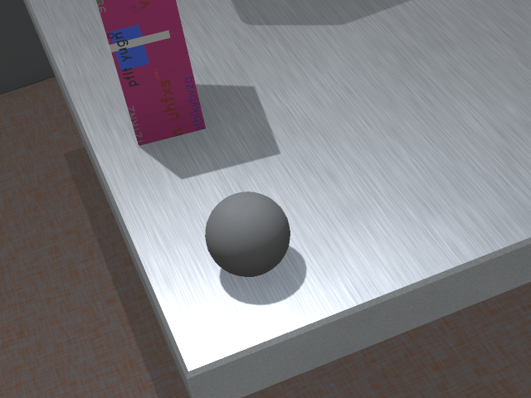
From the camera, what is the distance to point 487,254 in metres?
0.49

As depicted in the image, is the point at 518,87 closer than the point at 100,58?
Yes

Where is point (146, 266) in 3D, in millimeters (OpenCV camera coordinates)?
(-58, 33, 516)

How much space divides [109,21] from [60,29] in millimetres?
172

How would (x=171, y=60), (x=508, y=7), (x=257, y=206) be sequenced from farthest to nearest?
(x=508, y=7) → (x=171, y=60) → (x=257, y=206)

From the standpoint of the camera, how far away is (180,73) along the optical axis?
0.56 metres

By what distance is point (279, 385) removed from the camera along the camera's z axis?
1.51 metres

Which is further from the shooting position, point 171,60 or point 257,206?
point 171,60

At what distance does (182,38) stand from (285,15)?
0.14 m

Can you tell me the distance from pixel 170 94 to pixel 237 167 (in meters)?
0.06

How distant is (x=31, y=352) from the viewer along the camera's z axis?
1625mm

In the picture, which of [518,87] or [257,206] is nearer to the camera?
[257,206]

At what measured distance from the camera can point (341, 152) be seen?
55.9 centimetres

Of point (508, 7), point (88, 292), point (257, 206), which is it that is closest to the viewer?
point (257, 206)

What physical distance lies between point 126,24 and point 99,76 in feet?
0.38

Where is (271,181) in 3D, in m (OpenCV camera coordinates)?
(0.003, -0.009, 0.551)

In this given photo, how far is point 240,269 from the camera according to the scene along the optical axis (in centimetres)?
48.1

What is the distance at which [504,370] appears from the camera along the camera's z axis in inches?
57.81

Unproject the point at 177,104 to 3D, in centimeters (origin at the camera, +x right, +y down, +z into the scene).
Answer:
(-4.8, -5.2, 57.7)

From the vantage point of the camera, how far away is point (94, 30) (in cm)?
69.1

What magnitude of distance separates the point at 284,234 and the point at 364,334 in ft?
0.20

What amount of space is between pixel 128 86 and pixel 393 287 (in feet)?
0.61

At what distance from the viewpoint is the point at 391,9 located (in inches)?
25.86
